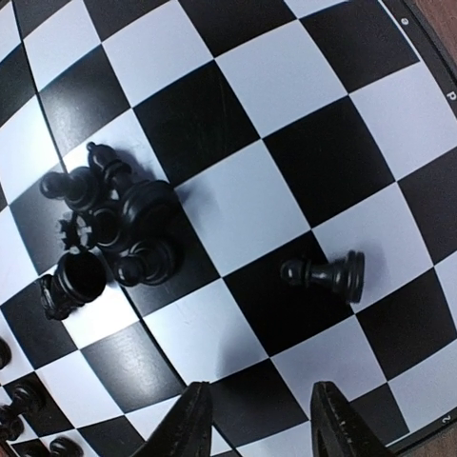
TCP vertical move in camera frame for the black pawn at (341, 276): up
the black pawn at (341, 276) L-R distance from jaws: 2.2 cm to the right
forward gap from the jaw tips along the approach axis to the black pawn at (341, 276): 1.3 cm
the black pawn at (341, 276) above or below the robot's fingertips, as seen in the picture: above
